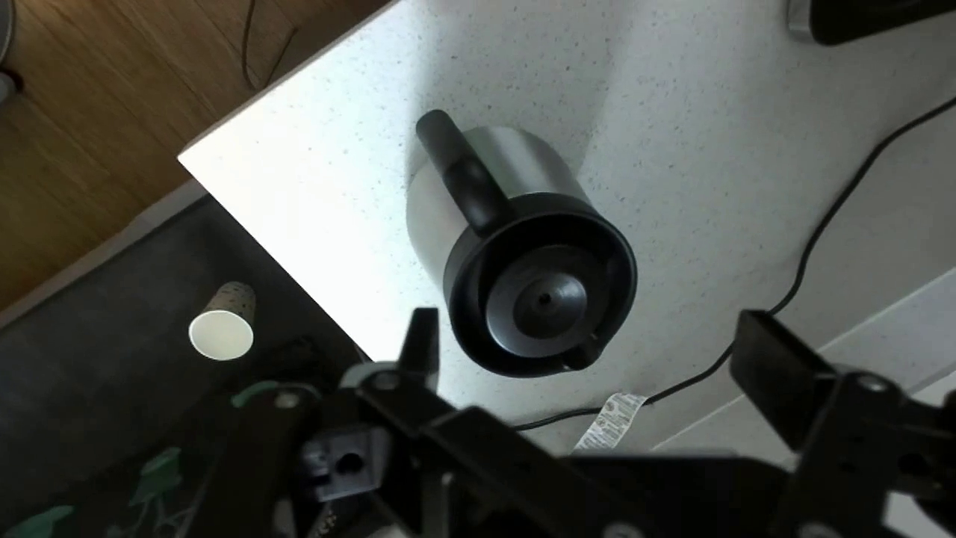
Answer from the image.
- What's the range from the camera to the dark handle at (473, 187) (inches)? Digits only.
= 13
- What's the range from the camera to the white tag at (606, 432) (inches)? Digits only.
= 26
- Measure the width of the dark handle at (473, 187) from the image. In inches, please. Digits only.
= 1
